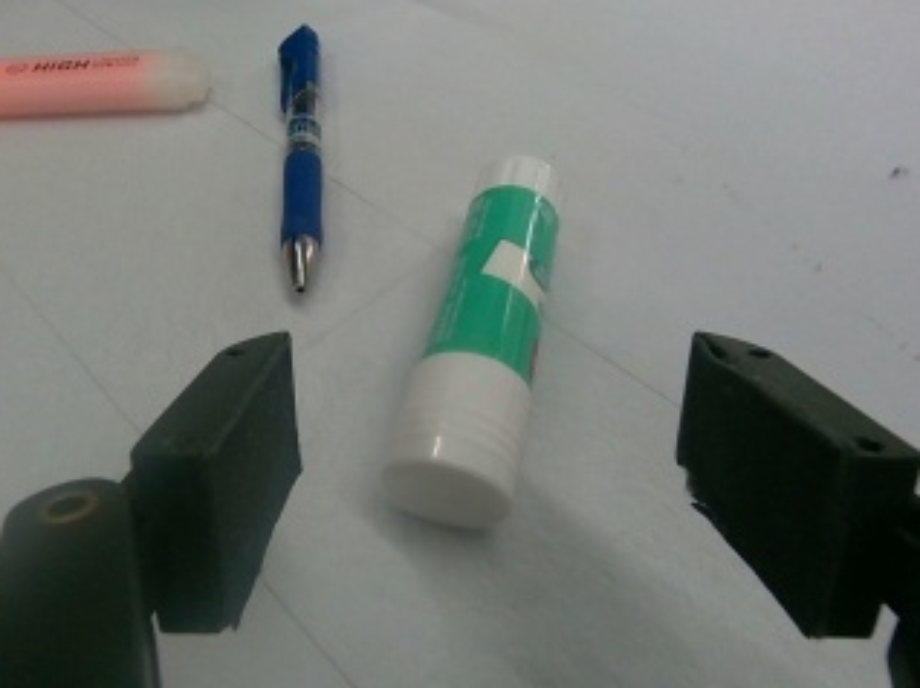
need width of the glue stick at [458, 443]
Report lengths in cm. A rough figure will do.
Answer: 2
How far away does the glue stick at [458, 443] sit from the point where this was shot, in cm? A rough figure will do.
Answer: 11
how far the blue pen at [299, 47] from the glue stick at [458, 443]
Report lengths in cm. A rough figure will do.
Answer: 19
